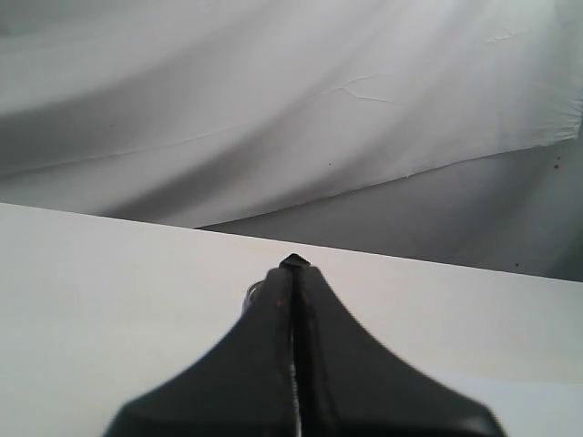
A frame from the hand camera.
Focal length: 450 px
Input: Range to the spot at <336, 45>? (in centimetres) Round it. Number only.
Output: 85
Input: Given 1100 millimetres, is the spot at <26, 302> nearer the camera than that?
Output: yep
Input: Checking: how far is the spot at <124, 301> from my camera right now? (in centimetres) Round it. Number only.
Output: 49
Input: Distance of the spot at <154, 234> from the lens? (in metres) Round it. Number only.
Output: 0.65
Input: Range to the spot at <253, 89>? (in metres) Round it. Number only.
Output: 0.87
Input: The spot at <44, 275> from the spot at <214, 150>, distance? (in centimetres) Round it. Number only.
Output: 45
